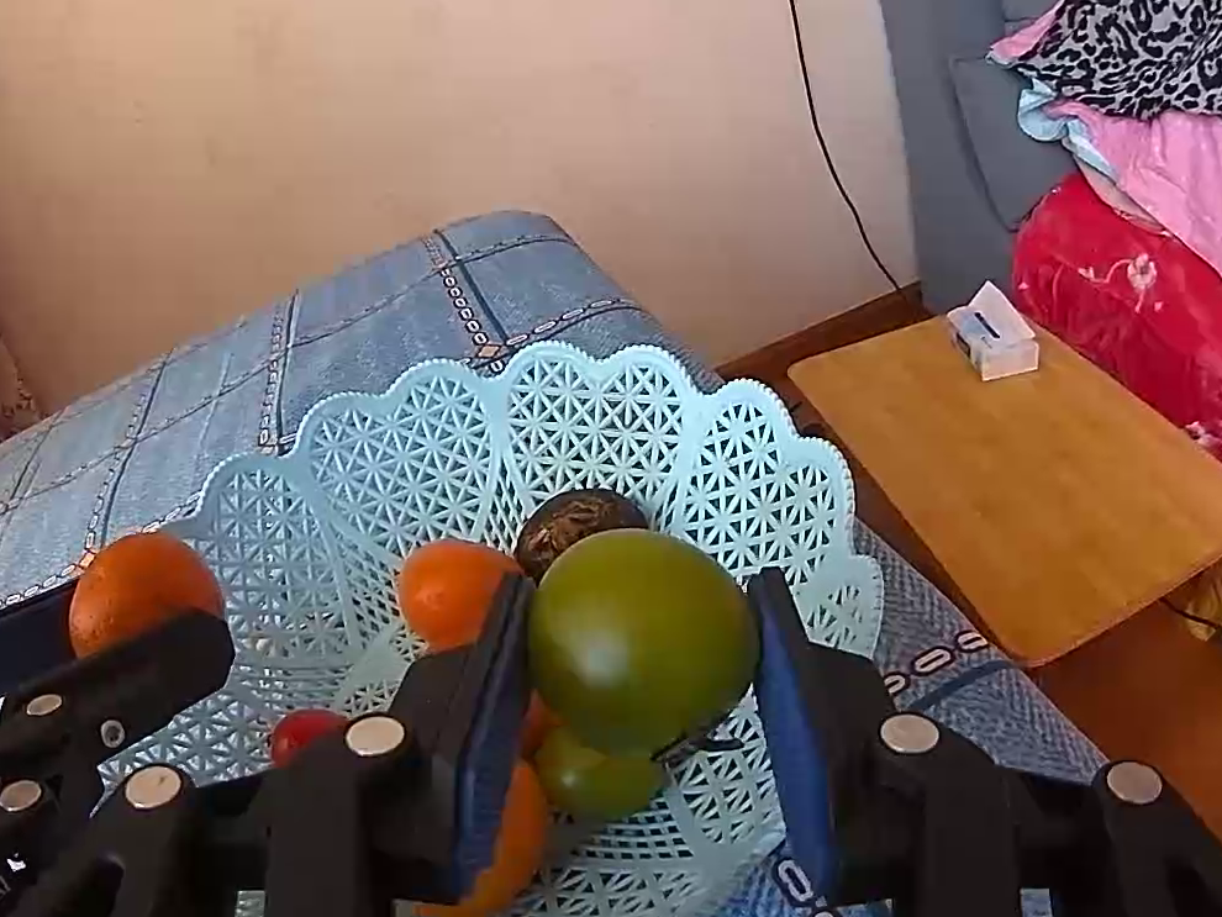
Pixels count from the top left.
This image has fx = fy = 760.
(1) The small white box near (989, 326) should sit in the middle of the final image. Adding canvas is not allowed, only trimming: which side, right or left?
Solution: left
(2) In a selfie-style mirrored version of this photo, is the pale blue lattice basket near (310, 532) on the right side?
Solution: yes
